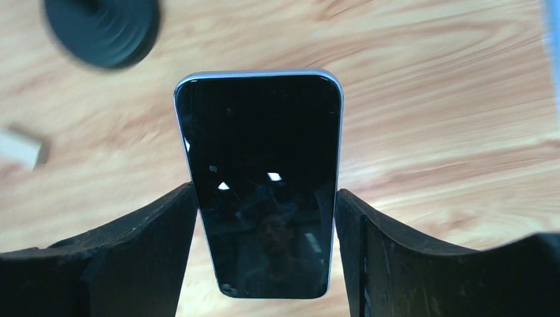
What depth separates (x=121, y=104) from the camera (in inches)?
11.19

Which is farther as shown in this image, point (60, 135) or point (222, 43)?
point (60, 135)

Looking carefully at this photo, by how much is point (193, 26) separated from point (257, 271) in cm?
22.7

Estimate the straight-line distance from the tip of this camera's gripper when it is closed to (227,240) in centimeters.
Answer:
3.6

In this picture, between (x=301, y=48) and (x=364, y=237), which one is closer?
(x=364, y=237)

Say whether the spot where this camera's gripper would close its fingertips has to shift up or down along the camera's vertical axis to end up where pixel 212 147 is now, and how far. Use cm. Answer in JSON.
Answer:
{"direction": "up", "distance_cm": 2.2}

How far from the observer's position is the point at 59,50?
0.283 meters

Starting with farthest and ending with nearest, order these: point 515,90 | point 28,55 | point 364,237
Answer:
point 28,55 → point 515,90 → point 364,237

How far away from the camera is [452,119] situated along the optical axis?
0.256m

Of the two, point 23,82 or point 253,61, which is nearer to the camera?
point 253,61

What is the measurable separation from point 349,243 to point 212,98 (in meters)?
0.081

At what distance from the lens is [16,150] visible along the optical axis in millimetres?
288

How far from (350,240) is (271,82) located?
70 millimetres

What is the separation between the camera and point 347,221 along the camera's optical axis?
0.116m

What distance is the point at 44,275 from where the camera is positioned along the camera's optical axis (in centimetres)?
5.3

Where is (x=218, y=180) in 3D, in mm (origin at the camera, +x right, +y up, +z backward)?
(-28, -11, -137)

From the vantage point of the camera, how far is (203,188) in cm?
14.0

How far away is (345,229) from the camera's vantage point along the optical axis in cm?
12.0

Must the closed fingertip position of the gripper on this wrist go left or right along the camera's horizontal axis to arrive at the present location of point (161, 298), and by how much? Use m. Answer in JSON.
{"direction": "left", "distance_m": 0.037}

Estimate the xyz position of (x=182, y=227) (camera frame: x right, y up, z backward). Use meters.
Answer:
(-0.041, -0.031, -0.124)

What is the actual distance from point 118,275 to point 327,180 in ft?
0.300

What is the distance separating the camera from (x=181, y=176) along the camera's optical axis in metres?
0.288

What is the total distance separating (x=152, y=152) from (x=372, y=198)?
0.735ft

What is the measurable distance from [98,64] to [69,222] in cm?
17.4

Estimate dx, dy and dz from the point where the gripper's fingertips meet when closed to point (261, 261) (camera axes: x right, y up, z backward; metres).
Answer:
(-0.003, -0.043, -0.015)

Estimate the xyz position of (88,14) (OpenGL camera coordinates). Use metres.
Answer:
(-0.173, 0.131, -0.257)

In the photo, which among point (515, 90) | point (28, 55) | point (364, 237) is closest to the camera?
point (364, 237)
